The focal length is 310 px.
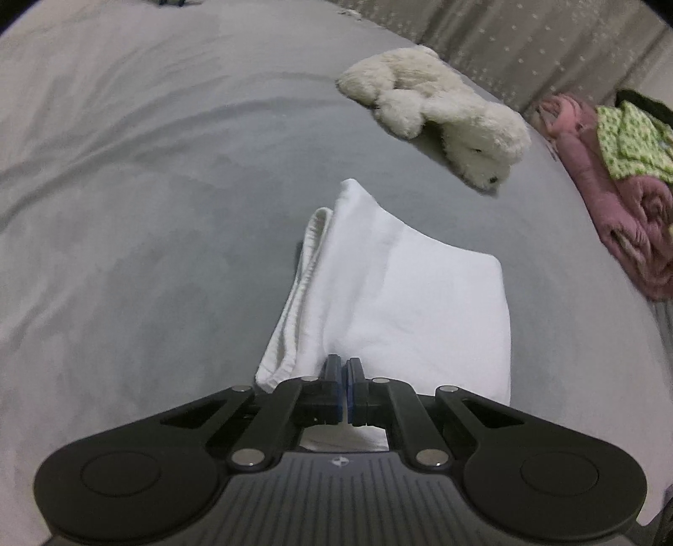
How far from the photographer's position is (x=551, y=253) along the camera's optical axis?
401 mm

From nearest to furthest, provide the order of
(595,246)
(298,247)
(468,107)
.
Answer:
(298,247), (468,107), (595,246)

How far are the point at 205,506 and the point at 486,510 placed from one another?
0.05 meters

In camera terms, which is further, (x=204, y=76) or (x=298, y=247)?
(x=204, y=76)

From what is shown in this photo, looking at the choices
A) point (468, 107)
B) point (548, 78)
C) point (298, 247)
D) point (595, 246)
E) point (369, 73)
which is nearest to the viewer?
point (298, 247)

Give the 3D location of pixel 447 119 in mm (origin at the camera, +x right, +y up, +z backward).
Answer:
(130, 206, -321)

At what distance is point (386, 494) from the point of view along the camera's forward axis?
49 mm

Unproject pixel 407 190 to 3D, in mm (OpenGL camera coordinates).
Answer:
(67, 98, -295)

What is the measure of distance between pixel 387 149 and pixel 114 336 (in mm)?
313

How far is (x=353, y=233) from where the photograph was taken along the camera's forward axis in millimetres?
181

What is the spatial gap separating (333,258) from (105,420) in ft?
0.48

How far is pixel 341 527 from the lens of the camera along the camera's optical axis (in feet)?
0.13

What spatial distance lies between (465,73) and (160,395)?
97.30 inches

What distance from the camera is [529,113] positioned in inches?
68.41

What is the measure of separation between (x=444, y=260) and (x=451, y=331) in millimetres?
57

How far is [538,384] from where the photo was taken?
0.24 m

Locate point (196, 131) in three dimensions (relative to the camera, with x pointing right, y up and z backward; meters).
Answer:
(-0.119, 0.131, -0.215)

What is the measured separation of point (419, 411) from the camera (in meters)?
0.08

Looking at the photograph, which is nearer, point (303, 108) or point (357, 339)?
point (357, 339)

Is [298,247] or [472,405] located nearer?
[472,405]

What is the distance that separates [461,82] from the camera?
36.4cm

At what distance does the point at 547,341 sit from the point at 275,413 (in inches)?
12.52

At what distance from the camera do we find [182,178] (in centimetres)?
18.8
